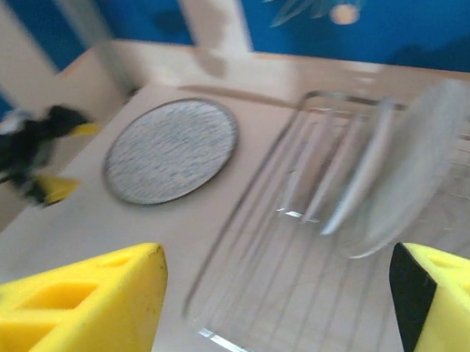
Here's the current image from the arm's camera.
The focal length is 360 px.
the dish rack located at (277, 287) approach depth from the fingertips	11.0 in
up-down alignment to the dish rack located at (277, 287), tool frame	down 13.5 in
